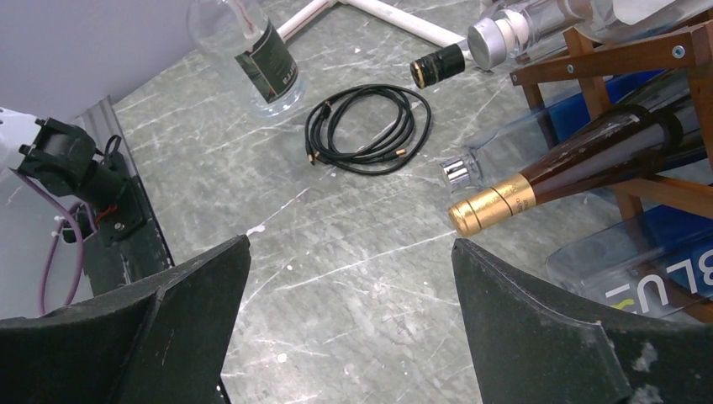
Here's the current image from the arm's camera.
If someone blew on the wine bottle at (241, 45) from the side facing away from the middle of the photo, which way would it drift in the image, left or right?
Right
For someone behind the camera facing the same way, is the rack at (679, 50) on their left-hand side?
No
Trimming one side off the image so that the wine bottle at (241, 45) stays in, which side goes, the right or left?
Right
